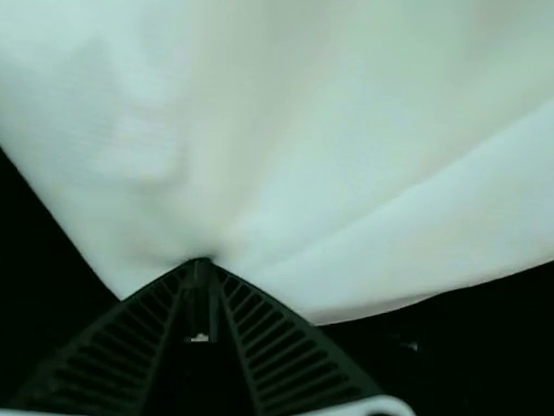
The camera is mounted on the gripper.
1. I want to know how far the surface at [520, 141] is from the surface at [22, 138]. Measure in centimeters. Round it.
approx. 15 cm
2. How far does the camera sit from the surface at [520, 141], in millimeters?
approx. 154 mm
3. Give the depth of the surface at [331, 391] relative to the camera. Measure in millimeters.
approx. 92 mm
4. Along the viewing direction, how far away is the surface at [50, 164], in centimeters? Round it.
approx. 14 cm
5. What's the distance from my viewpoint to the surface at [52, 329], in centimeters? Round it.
approx. 15 cm
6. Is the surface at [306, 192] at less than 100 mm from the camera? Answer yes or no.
no
